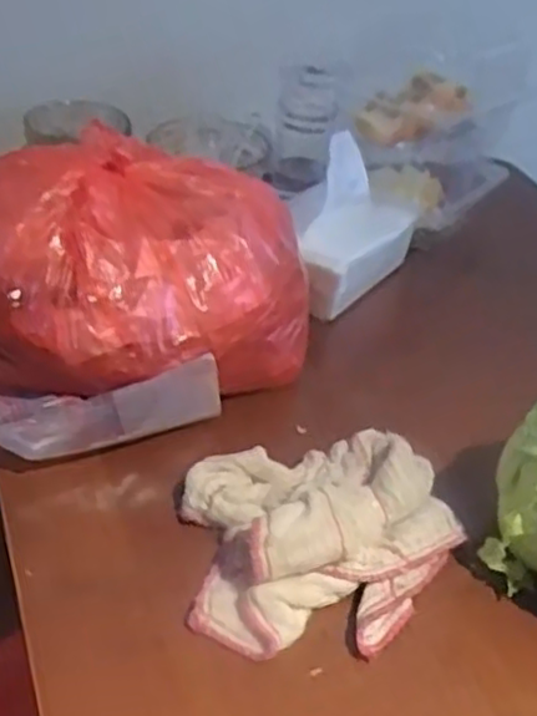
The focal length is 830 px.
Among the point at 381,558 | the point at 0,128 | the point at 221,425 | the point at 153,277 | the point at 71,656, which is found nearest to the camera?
the point at 71,656

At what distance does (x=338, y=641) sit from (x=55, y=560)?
0.165 metres

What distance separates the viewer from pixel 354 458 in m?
0.514

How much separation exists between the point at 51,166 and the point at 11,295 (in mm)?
84

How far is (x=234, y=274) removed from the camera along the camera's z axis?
0.512 m

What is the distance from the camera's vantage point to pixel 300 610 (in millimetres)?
431

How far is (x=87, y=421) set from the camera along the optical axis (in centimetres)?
50.5

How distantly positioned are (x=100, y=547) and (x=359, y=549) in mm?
149

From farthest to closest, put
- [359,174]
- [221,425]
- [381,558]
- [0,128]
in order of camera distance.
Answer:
[0,128] > [359,174] > [221,425] > [381,558]

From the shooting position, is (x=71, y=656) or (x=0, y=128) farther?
(x=0, y=128)

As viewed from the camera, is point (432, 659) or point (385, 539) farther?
point (385, 539)

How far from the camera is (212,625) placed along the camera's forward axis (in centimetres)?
42.2

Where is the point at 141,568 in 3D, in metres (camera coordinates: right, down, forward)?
(-0.072, 0.119, 0.453)

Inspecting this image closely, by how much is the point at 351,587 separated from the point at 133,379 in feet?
0.589

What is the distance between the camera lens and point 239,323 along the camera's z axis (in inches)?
20.66

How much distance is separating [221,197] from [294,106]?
0.888ft

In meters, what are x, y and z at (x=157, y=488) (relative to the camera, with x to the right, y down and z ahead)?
(-0.075, 0.089, 0.549)

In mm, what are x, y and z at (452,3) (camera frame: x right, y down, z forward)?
(170, -325, 839)

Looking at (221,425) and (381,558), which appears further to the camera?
(221,425)

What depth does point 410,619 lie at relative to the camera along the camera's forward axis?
43.8 centimetres

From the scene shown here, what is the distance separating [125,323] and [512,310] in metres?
0.424

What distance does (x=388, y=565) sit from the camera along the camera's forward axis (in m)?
0.453

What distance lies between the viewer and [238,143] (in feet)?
2.490
